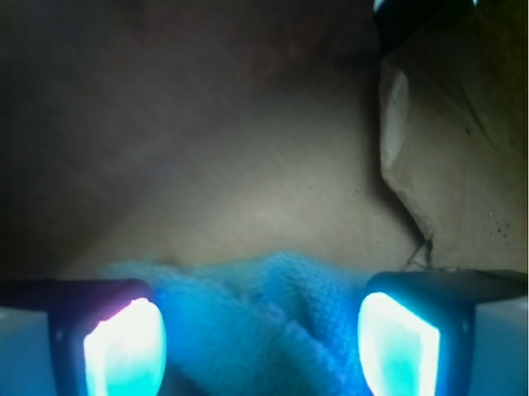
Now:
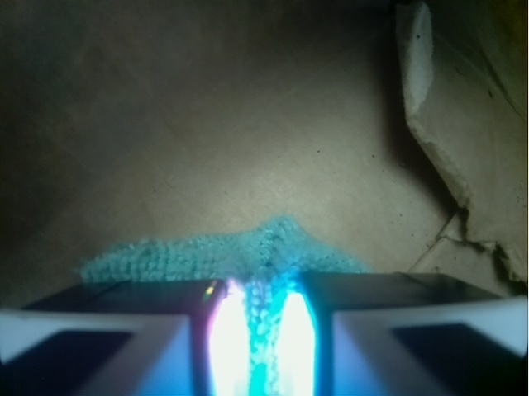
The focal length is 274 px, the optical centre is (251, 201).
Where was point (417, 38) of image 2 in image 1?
[394, 103]
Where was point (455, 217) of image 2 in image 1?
[424, 245]
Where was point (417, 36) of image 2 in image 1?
[394, 102]
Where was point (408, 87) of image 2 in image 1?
[384, 144]
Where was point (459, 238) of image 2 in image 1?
[426, 265]
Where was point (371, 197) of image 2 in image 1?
[353, 228]
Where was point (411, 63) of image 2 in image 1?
[387, 124]
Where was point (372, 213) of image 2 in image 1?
[353, 241]
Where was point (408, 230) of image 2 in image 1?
[383, 255]
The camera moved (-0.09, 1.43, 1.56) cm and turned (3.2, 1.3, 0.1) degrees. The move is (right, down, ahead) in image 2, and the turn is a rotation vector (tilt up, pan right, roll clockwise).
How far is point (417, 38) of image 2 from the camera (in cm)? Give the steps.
Same point in image 1: (394, 103)
Lens distortion: too large to triangulate
Depth by eye ≈ 5.7 cm
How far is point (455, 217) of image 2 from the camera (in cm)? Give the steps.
Same point in image 1: (424, 245)
Lens distortion: too large to triangulate
Depth by eye ≈ 6.9 cm
